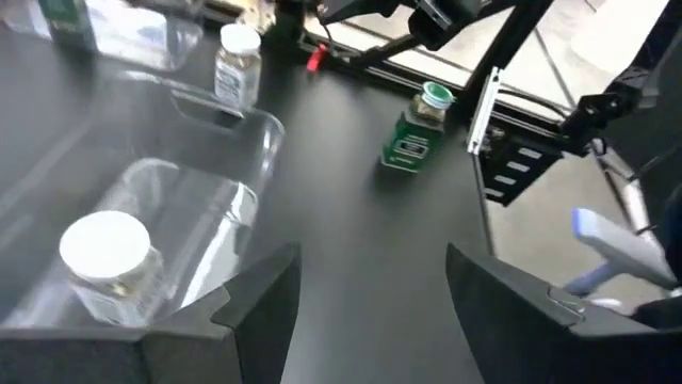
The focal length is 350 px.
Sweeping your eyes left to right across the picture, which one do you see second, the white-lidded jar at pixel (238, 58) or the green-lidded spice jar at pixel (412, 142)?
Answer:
the green-lidded spice jar
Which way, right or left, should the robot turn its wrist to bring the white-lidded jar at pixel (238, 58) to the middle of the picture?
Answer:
left
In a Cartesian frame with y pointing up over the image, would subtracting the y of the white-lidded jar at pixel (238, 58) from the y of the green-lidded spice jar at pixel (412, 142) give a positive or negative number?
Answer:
negative
